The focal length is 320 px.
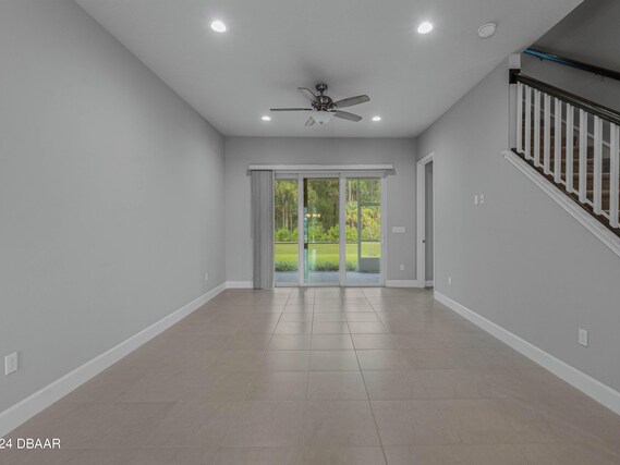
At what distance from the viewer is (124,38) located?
3.09 meters

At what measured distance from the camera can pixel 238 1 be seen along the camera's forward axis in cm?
258

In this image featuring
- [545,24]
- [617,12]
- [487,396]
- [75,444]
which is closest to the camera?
[75,444]

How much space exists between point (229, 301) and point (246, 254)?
126 centimetres

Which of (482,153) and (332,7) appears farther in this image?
(482,153)

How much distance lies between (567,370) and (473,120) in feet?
9.84

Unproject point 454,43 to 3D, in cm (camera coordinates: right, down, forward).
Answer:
(141, -184, 308)

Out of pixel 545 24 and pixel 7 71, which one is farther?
pixel 545 24

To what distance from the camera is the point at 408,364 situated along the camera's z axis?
286cm

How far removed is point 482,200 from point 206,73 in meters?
3.60

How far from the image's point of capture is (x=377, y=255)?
6628 millimetres

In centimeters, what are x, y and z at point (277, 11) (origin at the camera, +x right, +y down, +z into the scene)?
(-27, -184, 269)

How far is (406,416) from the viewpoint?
208cm

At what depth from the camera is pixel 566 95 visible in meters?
2.61

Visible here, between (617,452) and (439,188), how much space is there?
401 cm

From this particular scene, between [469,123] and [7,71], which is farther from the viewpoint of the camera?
[469,123]

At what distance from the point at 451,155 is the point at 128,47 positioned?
424cm

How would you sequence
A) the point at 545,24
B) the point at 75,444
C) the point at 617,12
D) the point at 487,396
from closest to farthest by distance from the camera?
the point at 75,444, the point at 487,396, the point at 545,24, the point at 617,12

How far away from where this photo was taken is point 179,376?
108 inches

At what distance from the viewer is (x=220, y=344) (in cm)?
345

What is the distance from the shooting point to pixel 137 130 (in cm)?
344

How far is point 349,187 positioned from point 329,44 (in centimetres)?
360

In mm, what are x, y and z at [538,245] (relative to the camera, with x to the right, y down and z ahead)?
(2072, 118, 2841)
